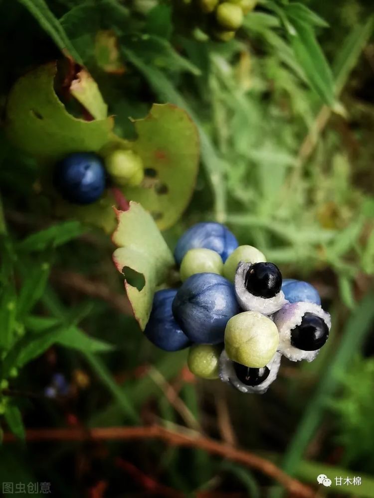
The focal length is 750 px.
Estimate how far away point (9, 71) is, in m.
0.075
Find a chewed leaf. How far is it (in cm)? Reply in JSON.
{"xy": [140, 258], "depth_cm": 5.8}
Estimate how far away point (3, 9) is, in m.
0.068
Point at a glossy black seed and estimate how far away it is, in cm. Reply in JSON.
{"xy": [309, 333], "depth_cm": 5.0}
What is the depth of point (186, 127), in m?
0.065
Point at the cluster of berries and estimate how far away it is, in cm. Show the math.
Pixel: (236, 312)
Endpoints: (176, 261), (315, 357)
Size in the image = sqrt((315 - 176)^2 + (357 - 261)^2) = 169 px
True size: about 1.2 cm
Depth = focal length * true size / size in the image = 750 * 1.2 / 169 = 5.3 cm
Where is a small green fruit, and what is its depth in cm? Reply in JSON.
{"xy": [251, 339], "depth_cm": 4.8}
